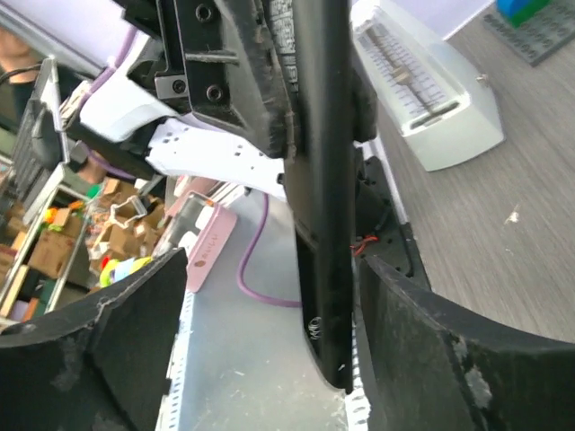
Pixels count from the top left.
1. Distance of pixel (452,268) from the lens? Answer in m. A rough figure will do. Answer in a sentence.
Looking through the camera, pixel (452,268) is about 0.40 m away.
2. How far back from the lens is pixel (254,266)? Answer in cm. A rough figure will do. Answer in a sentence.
Pixel (254,266) appears at a camera distance of 66 cm.
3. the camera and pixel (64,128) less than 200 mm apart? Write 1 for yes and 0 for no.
0
